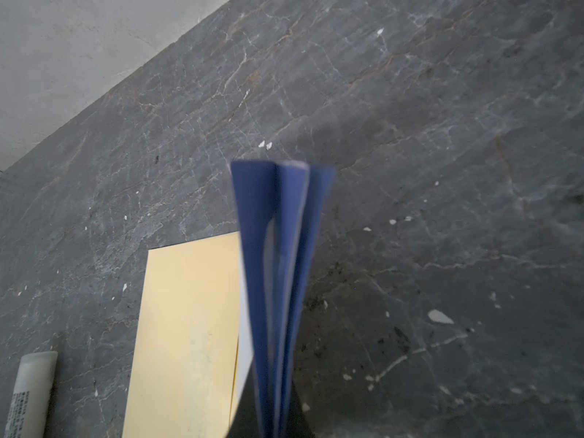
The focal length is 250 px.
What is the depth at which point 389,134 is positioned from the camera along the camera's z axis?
0.506 feet

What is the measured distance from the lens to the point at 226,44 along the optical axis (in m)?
0.26

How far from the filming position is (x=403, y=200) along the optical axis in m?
0.14

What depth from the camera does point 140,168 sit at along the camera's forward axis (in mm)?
254

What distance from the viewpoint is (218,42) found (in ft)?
0.87

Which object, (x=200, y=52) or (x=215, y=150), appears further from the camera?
(x=200, y=52)

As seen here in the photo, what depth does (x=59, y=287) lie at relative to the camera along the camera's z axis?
0.823 ft

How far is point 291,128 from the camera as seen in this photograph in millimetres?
186

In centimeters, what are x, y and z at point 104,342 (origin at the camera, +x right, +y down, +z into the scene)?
(-16.1, 9.9, 19.7)

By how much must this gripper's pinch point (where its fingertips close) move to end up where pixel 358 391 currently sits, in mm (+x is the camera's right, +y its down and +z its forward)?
(41, 26, 27)

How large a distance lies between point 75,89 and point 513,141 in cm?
54.8

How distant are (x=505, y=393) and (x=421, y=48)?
175 millimetres

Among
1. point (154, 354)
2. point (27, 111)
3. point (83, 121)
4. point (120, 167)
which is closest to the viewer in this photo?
point (154, 354)

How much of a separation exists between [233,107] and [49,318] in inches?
11.22

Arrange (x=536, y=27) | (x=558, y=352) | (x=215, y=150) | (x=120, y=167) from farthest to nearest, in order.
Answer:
(x=120, y=167)
(x=215, y=150)
(x=536, y=27)
(x=558, y=352)

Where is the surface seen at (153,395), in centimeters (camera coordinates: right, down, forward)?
(-9.6, 11.4, 16.1)

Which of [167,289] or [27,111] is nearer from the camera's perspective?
[167,289]

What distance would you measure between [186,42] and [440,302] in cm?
35.9

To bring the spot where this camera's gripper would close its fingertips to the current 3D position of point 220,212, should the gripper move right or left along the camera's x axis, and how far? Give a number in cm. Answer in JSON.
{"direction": "left", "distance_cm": 4.7}

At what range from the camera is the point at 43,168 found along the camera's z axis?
37.4 cm

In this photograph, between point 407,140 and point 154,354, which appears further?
point 154,354

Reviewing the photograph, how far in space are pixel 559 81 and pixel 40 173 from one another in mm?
597

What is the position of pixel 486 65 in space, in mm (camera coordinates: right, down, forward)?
(105, -79, 144)

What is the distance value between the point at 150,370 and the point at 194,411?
0.160 ft

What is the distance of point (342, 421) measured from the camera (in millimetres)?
119

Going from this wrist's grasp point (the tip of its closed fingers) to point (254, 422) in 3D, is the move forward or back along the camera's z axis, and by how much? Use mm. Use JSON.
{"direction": "back", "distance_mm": 34}

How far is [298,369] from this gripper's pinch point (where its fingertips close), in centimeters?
4.8
